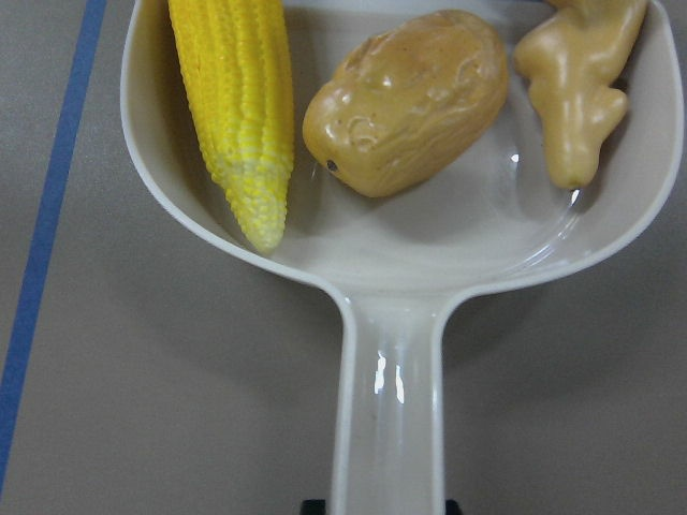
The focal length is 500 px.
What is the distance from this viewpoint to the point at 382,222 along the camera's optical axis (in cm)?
22.7

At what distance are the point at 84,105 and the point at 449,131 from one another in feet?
0.577

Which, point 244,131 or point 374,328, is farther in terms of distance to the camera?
point 244,131

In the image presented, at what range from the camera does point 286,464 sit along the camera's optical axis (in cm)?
20.9

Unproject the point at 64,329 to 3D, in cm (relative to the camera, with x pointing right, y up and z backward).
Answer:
(-12.3, -3.1, -22.1)

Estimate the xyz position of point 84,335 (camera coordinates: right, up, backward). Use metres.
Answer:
(-0.115, -0.033, -0.220)

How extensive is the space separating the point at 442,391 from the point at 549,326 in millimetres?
55

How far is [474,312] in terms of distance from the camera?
221 millimetres

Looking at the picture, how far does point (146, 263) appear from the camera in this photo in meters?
0.227

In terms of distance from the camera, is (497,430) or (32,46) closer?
(497,430)

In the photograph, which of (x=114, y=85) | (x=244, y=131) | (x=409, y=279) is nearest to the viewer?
(x=244, y=131)

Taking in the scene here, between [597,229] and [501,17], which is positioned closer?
[597,229]

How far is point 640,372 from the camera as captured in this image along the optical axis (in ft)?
0.708

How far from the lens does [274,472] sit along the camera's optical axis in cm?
20.8

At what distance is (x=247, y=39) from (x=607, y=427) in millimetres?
220

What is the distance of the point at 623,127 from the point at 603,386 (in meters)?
0.118

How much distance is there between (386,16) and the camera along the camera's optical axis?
0.248m

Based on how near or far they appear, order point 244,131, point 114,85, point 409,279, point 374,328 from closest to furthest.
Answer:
point 374,328 → point 244,131 → point 409,279 → point 114,85

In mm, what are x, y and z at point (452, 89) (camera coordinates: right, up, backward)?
(42, 67, -196)

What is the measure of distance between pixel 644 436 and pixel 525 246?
3.70 inches

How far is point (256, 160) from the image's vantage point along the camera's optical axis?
20.0 cm

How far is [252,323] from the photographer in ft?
0.725

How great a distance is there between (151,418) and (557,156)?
0.210 metres
